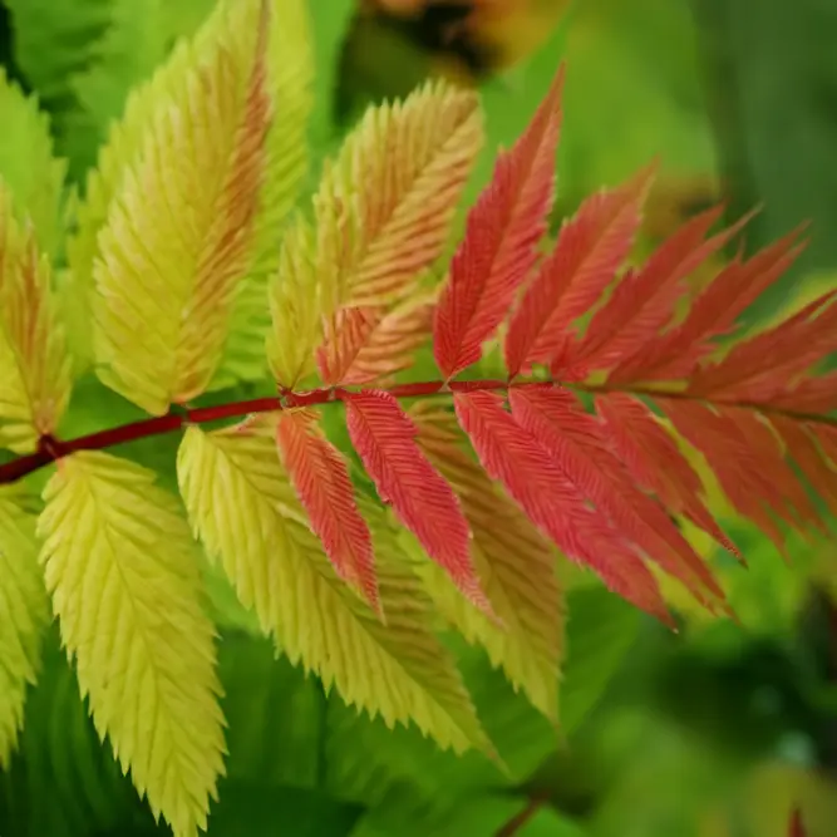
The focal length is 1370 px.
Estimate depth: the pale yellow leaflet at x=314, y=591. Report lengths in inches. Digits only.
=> 7.5
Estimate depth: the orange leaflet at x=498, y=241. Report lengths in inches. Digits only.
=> 7.6
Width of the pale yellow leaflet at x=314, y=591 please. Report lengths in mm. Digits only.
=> 22
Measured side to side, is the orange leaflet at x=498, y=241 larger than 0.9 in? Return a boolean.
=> false
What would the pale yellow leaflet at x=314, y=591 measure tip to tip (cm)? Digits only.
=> 6.0
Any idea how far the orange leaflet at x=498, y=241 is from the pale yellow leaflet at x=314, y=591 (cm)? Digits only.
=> 5.6
